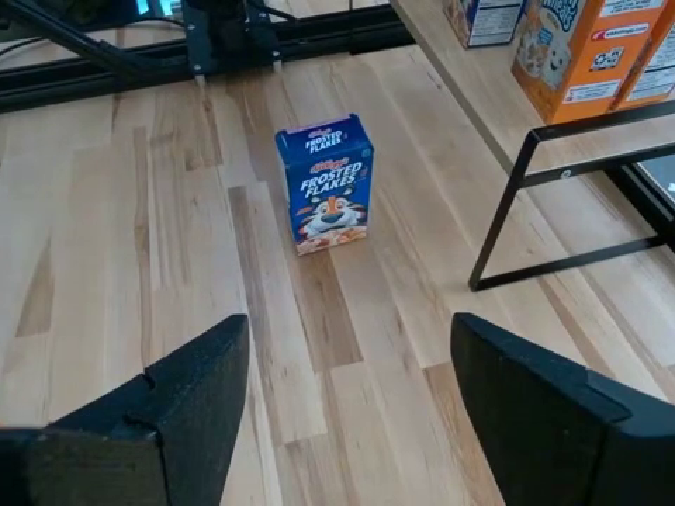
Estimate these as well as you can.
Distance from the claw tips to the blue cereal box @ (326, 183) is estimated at 28 centimetres.
